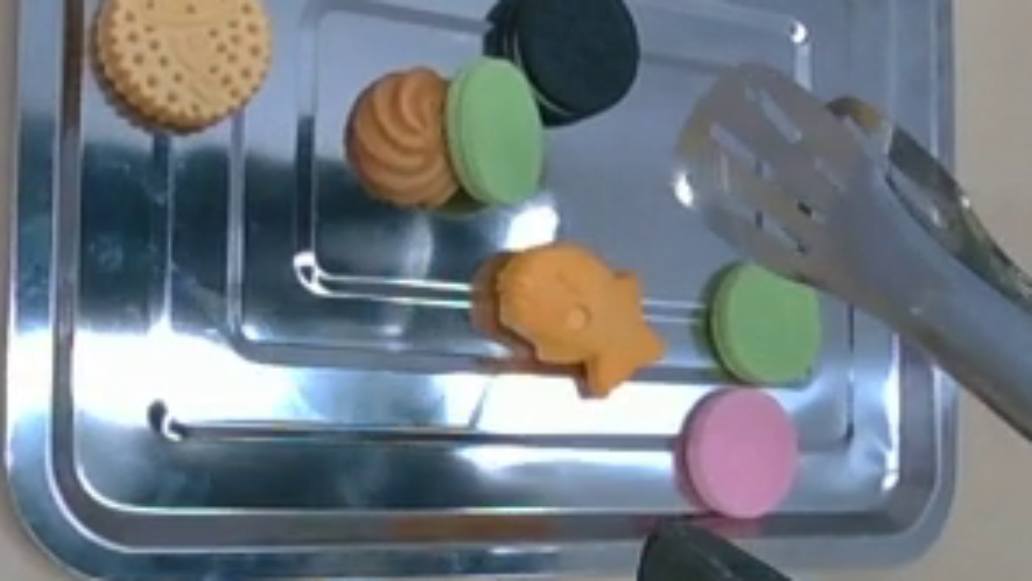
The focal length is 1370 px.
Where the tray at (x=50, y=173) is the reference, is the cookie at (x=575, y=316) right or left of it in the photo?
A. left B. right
B
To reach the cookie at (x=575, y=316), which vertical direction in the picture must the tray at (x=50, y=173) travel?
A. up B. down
B
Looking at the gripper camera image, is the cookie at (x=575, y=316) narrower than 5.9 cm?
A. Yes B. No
A
